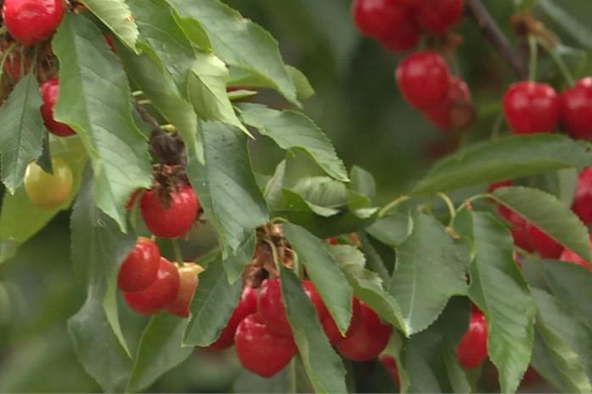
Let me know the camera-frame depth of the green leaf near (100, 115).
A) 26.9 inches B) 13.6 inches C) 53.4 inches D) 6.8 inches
A
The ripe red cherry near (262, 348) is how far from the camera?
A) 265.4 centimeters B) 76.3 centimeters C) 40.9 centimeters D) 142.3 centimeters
B
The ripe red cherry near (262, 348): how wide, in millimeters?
23 millimeters
